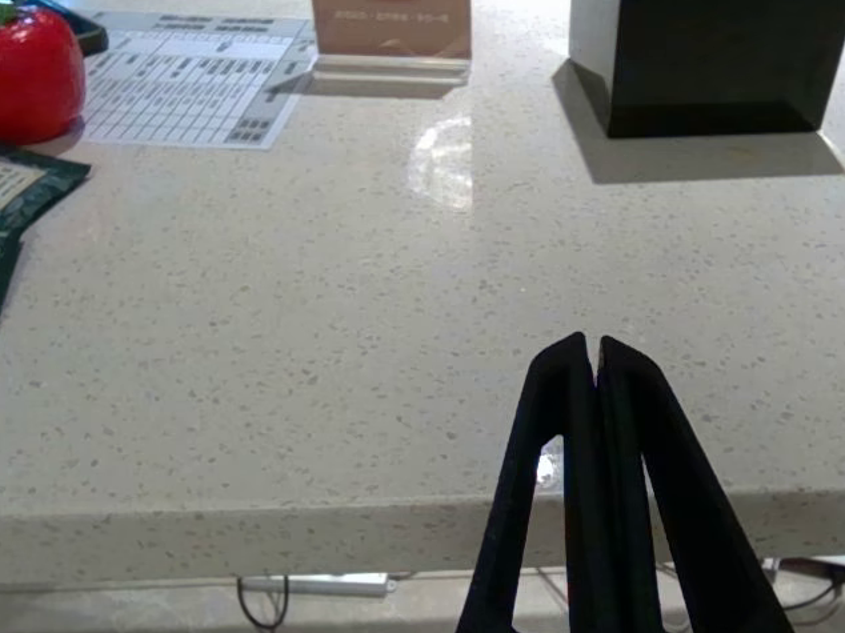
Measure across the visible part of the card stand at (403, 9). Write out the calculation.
Real size ≈ 10.4 cm
Endpoints: (312, 9), (471, 9)
Size in pixels = 471 − 312 = 159 px
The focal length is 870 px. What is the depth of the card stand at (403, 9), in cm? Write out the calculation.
Depth = focal length × real size / size in pixels = 870 × 10.4 / 159 = 56.9 cm
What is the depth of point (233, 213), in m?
0.448
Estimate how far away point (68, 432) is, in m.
0.329
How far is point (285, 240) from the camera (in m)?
0.430
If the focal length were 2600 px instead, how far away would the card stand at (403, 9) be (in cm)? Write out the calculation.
Depth = focal length × real size / size in pixels = 2600 × 10.4 / 159 = 170.1 cm
